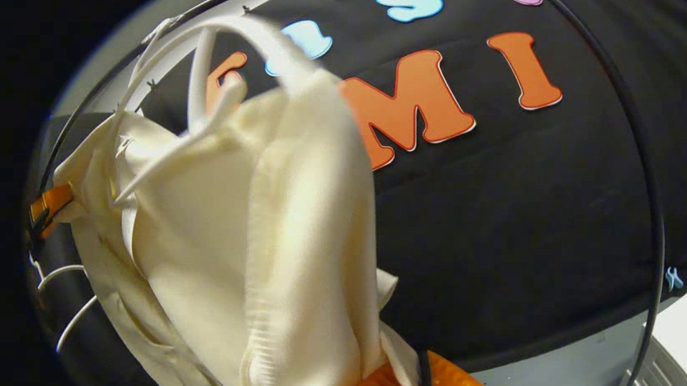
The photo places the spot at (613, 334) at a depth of 48.2 cm.
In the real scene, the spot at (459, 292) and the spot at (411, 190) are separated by 41.8 cm, point to point.
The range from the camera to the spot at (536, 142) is 61.2 cm.
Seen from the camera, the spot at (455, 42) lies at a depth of 63.3 cm.
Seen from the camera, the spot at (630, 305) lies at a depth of 51.0 cm.
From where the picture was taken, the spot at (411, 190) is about 75.8 cm away.
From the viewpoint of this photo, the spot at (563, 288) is 63.4 cm away.
